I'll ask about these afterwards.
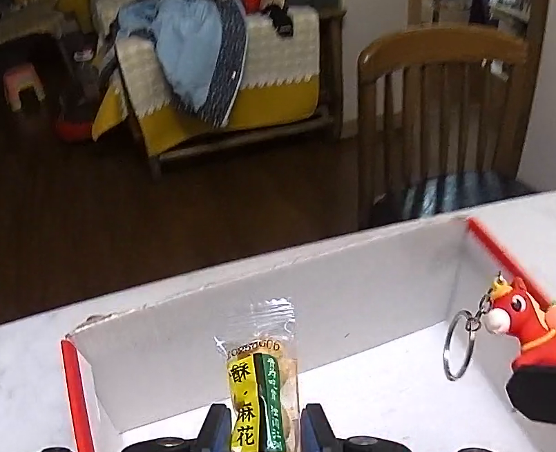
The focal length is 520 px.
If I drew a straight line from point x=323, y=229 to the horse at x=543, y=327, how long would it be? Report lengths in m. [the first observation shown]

1.50 m

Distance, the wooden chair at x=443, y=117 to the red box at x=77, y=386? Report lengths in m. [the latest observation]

1.02 m

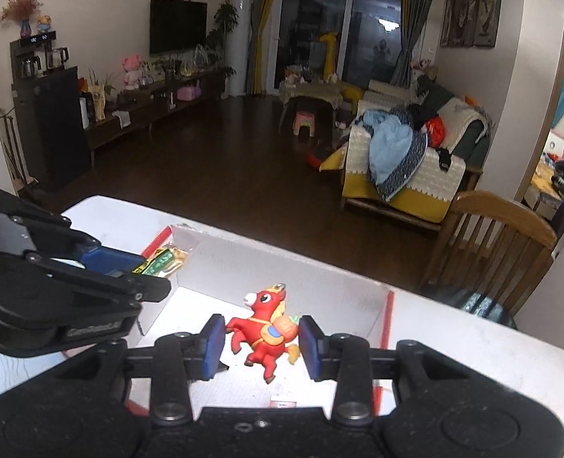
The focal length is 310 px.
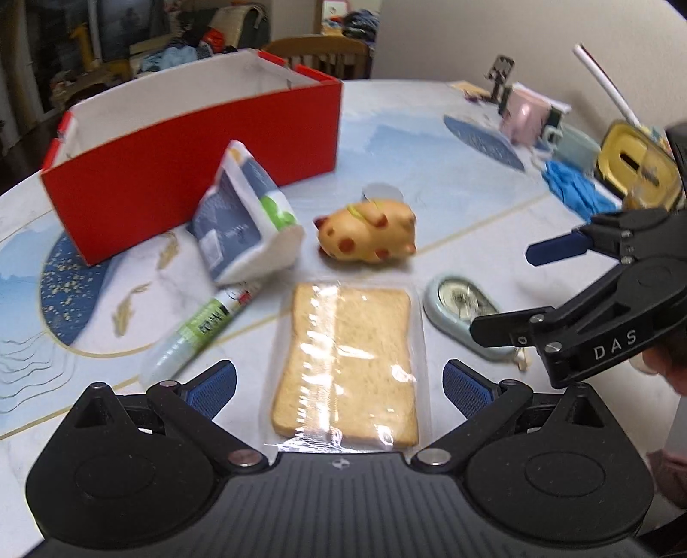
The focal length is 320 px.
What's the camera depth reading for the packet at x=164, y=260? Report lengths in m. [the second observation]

0.22 m

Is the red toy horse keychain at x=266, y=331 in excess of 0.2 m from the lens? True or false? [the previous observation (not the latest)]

False

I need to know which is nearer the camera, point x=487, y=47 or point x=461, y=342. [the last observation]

Point x=461, y=342

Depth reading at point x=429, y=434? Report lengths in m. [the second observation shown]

0.04 m

